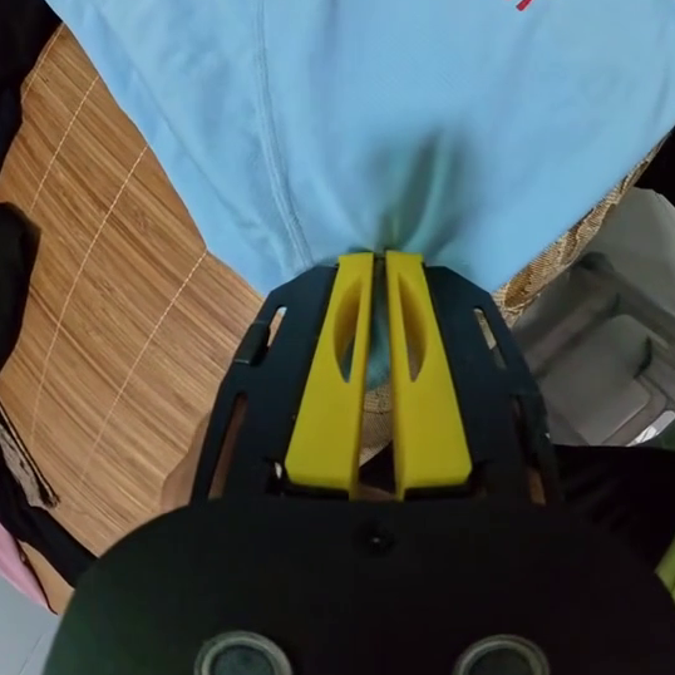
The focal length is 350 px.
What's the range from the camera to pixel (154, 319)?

approx. 8.5 in

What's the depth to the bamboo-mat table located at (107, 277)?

approx. 8.3 in

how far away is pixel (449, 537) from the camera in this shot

approx. 2.1 in

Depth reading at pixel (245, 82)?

approx. 5.6 in

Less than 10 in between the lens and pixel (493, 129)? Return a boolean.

true

